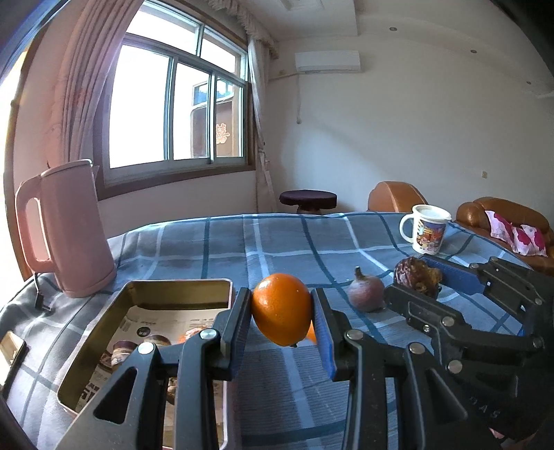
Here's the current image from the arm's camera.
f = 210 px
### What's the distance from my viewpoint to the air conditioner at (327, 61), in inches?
70.7 inches.

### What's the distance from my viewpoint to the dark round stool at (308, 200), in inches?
82.4 inches.

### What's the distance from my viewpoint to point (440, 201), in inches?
79.7 inches.

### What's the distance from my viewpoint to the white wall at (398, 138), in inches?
78.1 inches.

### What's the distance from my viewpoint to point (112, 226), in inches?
34.9 inches.

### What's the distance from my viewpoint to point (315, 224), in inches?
18.0 inches.

